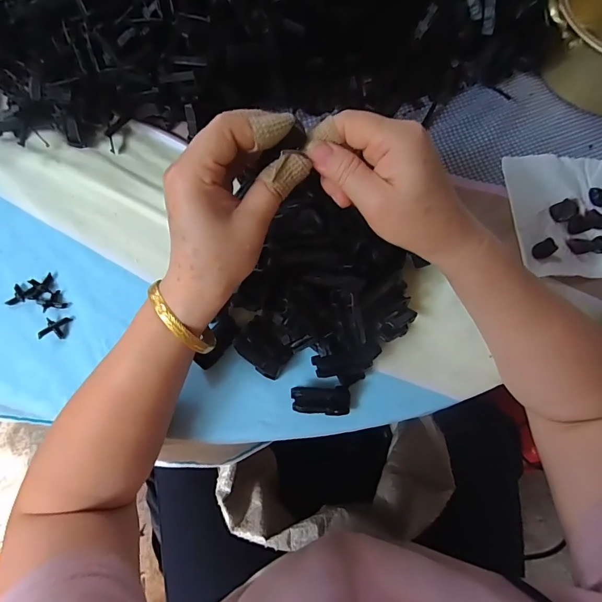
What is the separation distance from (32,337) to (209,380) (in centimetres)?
16.0

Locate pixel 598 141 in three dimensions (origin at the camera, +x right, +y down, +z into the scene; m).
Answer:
(0.323, -0.173, 0.430)

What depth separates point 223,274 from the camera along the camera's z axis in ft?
0.745

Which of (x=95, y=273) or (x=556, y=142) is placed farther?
(x=556, y=142)

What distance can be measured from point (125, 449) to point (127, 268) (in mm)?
167

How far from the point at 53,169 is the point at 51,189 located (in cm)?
2.5

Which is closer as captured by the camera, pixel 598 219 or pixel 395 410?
pixel 395 410

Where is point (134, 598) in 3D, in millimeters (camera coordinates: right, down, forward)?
(-96, 171, 227)

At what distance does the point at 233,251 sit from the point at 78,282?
0.703 feet

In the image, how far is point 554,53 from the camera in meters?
0.430

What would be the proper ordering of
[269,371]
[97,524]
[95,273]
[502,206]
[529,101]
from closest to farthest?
[97,524] → [269,371] → [95,273] → [502,206] → [529,101]

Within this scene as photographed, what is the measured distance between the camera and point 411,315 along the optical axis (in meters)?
0.341

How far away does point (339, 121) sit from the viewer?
226 mm

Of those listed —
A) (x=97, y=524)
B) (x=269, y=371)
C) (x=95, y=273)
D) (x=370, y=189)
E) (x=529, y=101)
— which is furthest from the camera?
(x=529, y=101)

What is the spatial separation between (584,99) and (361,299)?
389mm

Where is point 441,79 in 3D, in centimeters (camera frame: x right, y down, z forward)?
(15.6, -24.6, 43.7)

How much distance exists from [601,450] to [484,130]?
329 millimetres

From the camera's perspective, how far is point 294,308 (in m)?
0.286

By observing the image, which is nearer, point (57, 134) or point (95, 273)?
point (95, 273)

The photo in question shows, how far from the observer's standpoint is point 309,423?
318 millimetres

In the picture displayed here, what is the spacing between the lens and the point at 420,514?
1.586 feet

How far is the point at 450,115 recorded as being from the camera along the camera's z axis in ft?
1.440

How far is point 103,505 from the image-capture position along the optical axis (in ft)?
0.879
